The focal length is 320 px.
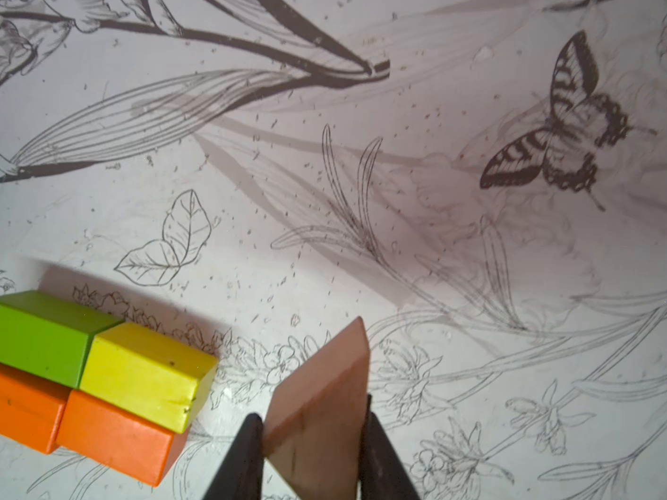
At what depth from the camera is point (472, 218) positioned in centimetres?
18.6

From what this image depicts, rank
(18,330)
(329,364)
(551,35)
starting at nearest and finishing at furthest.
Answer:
(329,364) < (18,330) < (551,35)

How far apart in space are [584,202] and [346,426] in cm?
18.0

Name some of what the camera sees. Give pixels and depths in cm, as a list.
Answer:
- tan wedge [321, 395]: 8.4 cm
- four-block rectangle [84, 379]: 15.7 cm

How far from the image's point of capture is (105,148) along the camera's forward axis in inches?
7.18

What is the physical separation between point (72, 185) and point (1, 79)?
7.6cm

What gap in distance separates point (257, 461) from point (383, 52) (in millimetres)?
191

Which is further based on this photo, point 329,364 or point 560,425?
point 560,425

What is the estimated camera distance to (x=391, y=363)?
18.8cm

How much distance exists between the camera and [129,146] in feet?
0.599

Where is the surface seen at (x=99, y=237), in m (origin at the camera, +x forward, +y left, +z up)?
(0.184, 0.143, 0.007)

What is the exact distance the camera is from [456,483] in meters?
0.191

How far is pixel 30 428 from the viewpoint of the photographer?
15.7cm

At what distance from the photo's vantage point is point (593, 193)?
18.6 centimetres

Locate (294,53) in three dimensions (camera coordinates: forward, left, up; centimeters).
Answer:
(18.2, 2.3, 10.5)

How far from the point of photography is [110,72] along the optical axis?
0.181 metres

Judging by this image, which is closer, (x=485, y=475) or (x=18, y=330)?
(x=18, y=330)

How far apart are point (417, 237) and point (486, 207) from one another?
41mm
